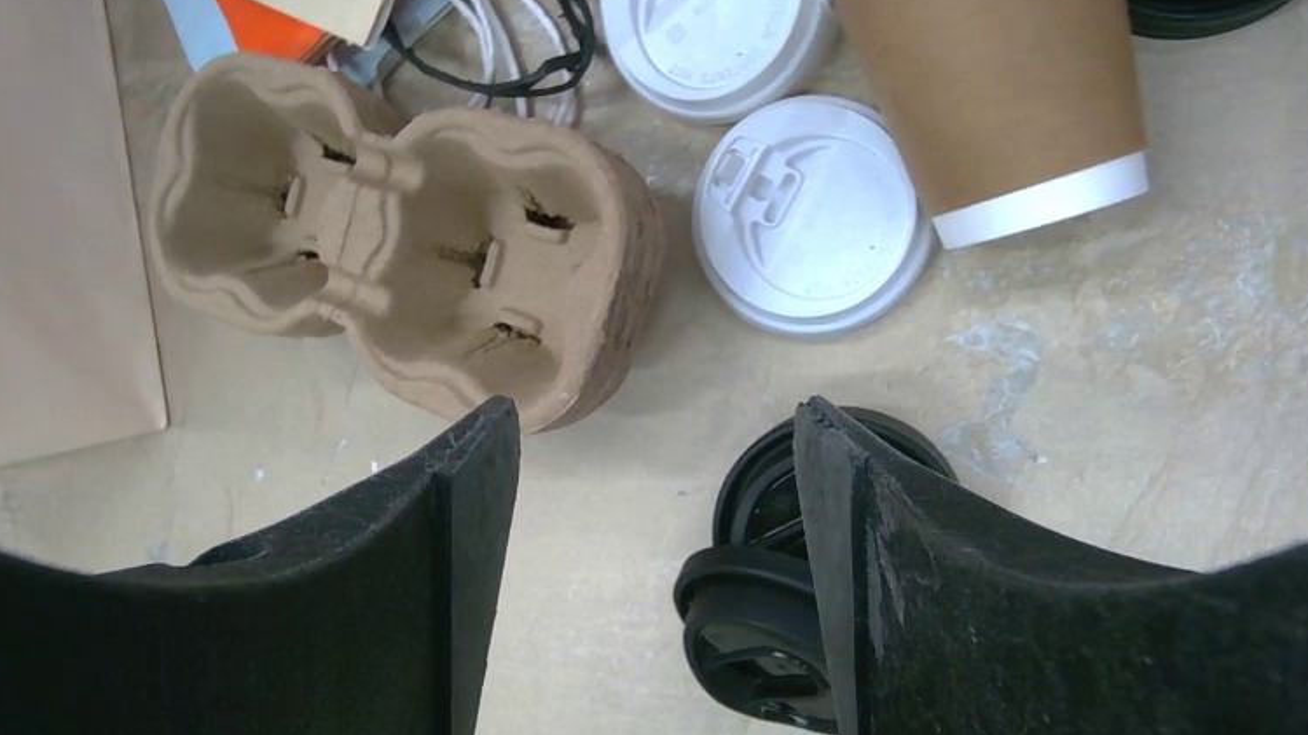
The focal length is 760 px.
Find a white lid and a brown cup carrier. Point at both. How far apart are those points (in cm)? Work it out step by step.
White lid: pixel (811, 234), depth ≈ 27.6 cm
Brown cup carrier: pixel (456, 240), depth ≈ 29.2 cm
Gap across the image ≈ 13.3 cm
Depth gap = 29.2 − 27.6 = 1.6 cm
Total distance = √(gap across the image² + depth gap²) = √(13.3² + 1.6²) = 13.4 cm
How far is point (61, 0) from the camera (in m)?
0.399
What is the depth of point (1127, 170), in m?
0.213
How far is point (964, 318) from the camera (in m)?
0.278
